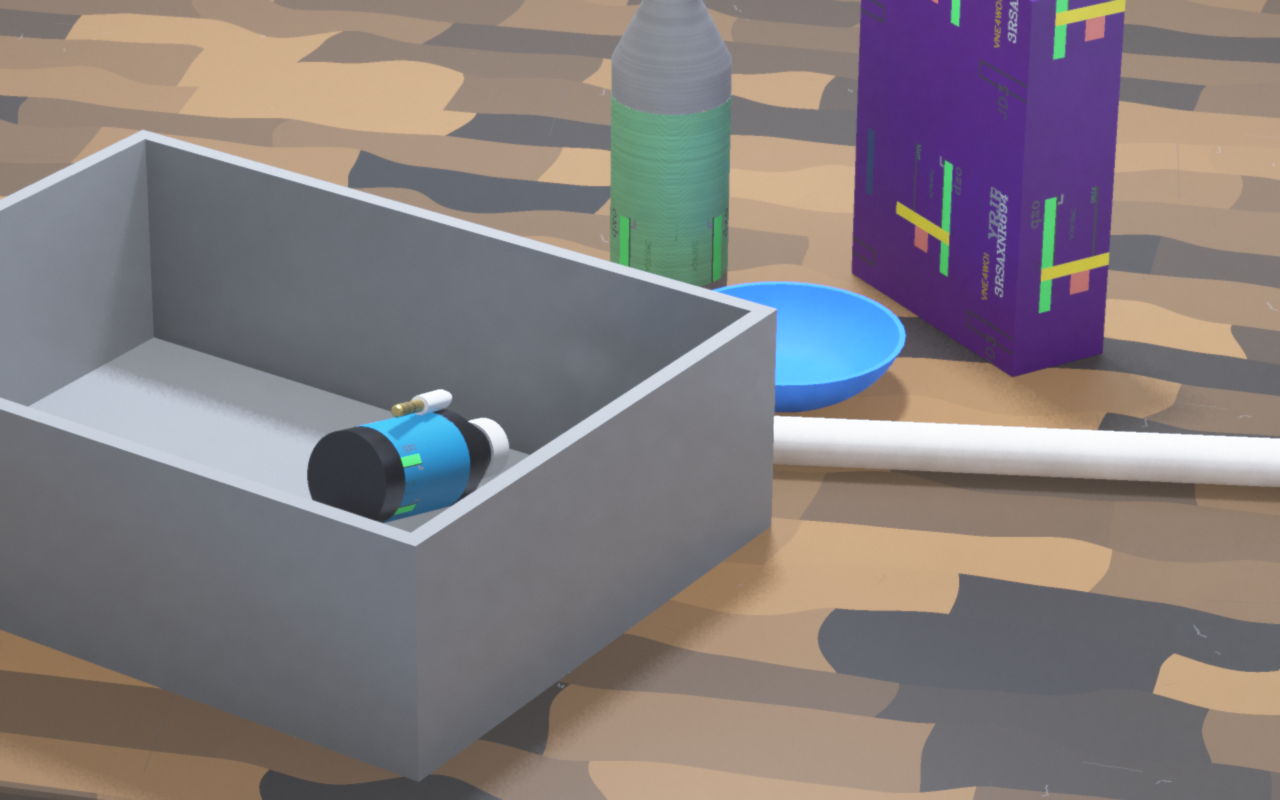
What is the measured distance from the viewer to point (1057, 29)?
223.1cm

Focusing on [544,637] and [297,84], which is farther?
[297,84]

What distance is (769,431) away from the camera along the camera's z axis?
212.6cm

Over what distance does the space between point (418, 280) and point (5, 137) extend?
1.569 ft

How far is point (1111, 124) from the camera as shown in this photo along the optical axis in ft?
7.47

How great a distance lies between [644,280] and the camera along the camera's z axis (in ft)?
6.99

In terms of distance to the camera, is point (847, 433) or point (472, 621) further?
point (847, 433)

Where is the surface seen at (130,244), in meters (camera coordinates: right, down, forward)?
(-0.273, -0.083, 2.299)

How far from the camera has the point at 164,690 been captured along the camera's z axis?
1999 millimetres

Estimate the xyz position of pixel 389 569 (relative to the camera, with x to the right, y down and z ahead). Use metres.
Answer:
(-0.110, 0.075, 1.889)

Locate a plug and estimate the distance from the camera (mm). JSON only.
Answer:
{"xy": [423, 404], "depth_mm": 2112}

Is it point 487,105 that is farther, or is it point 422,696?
point 487,105

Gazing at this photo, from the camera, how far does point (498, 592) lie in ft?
6.38

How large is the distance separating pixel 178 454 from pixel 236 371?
10.1 cm

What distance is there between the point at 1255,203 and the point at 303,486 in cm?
65.6

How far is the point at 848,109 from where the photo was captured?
265.1cm

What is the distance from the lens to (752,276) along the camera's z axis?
2.42 metres

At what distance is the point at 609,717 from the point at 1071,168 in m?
0.47
